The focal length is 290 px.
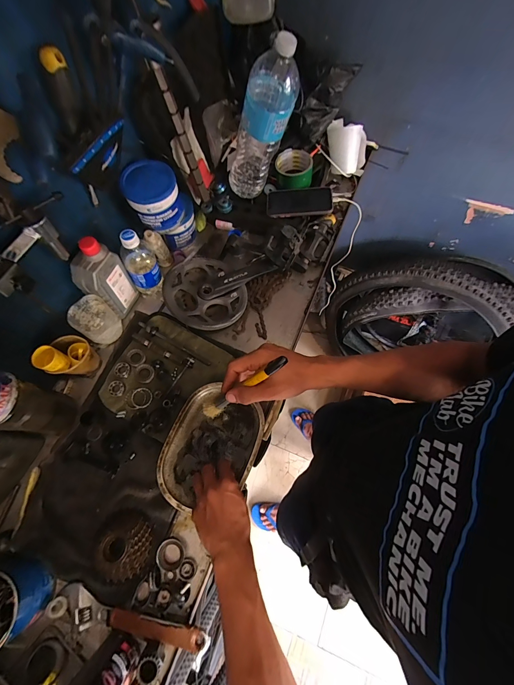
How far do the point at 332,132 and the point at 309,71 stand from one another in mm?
154

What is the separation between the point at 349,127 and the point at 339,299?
1.958 ft

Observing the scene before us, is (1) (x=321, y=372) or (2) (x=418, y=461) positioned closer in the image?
(2) (x=418, y=461)

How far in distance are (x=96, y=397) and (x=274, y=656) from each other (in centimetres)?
47.7

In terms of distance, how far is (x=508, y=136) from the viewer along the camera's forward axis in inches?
27.76

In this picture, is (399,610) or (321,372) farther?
(321,372)

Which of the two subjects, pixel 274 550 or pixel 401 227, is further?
pixel 274 550

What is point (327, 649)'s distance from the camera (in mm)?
1085

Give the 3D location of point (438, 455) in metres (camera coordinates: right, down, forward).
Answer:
(0.153, 0.095, 0.249)

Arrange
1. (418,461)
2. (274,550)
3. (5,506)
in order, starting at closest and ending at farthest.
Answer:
(418,461) < (5,506) < (274,550)

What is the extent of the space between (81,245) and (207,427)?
1.264 feet

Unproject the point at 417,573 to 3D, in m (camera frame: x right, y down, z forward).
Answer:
(0.116, 0.167, 0.213)

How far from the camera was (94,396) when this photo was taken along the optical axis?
1.884 feet

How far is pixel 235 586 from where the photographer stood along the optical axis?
366mm

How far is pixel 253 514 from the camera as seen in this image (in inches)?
48.25

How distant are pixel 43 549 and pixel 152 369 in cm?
33.3

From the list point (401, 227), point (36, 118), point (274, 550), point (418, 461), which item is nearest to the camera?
point (418, 461)

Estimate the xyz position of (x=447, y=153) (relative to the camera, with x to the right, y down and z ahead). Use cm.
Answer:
(50.3, -50.0, 77.9)

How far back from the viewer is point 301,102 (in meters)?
0.67

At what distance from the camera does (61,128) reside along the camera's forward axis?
42.1 centimetres

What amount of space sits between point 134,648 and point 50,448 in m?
0.34

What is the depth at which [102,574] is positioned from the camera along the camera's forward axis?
468 millimetres

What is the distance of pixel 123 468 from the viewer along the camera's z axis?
0.54 meters
